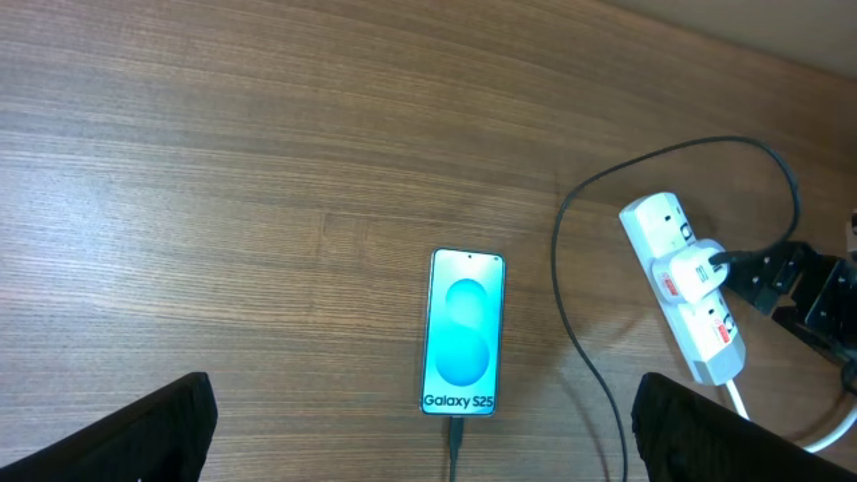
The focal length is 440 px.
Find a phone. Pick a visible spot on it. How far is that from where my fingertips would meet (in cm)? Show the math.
Where the fingertips would meet: at (424, 395), depth: about 9.5 cm
Phone: at (469, 273), depth: about 39.9 cm
Ahead = object depth - fingertip depth = 39.9 - 9.5 = 30.4 cm
Right of the fingertips: about 3.8 cm
Down from the fingertips: about -0.5 cm
Total distance = sqrt(ahead^2 + right^2 + down^2) = sqrt(30.4^2 + 3.8^2 + (-0.5)^2) = 30.6 cm
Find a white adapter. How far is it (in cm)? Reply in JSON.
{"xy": [686, 280], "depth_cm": 40.8}
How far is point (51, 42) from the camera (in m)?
0.339
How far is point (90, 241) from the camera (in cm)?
32.9
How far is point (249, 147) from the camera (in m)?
0.369
